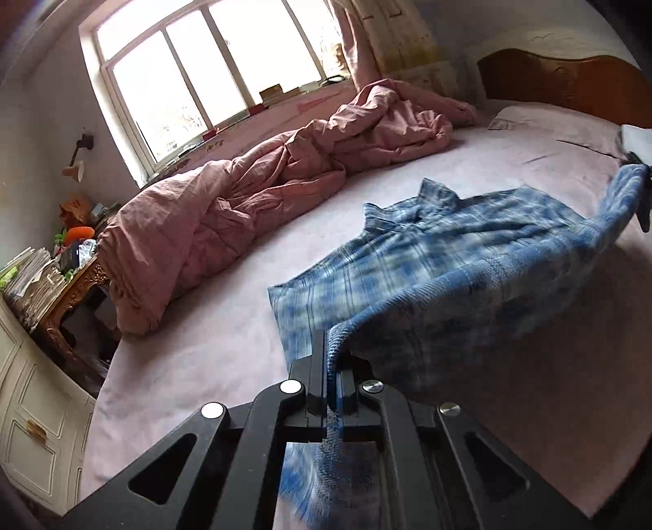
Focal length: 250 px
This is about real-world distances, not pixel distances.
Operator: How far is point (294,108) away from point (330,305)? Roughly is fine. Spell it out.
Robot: one hundred twenty-two centimetres
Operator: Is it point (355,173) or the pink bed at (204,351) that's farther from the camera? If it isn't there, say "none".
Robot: point (355,173)
